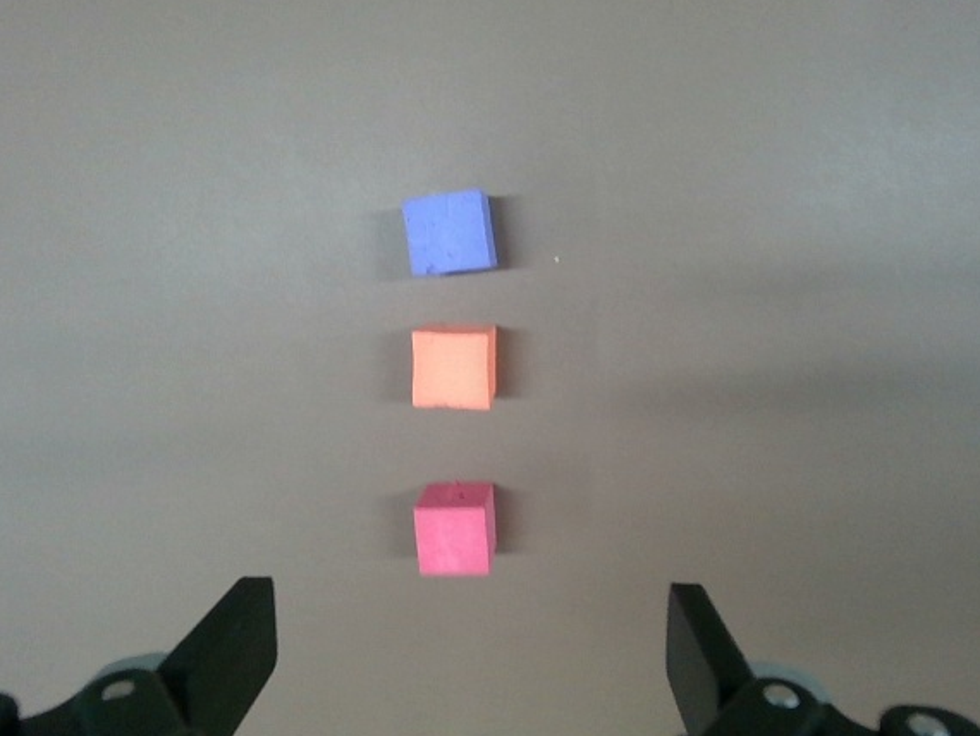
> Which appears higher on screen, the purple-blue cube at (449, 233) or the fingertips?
the purple-blue cube at (449, 233)
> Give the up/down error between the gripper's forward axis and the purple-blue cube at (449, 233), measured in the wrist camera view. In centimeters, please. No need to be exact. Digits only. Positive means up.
+13
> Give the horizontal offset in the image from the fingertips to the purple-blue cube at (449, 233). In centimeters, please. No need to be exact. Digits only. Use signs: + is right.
-4
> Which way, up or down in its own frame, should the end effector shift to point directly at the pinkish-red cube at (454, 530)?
down
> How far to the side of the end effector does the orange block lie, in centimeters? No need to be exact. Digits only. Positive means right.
-4
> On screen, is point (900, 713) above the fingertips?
no
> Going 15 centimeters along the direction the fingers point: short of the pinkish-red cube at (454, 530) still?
yes
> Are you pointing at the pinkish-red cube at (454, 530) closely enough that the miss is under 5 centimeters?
no
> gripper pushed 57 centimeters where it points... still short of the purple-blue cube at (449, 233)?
no
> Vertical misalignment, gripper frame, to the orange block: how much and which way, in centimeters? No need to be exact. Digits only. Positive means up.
+3
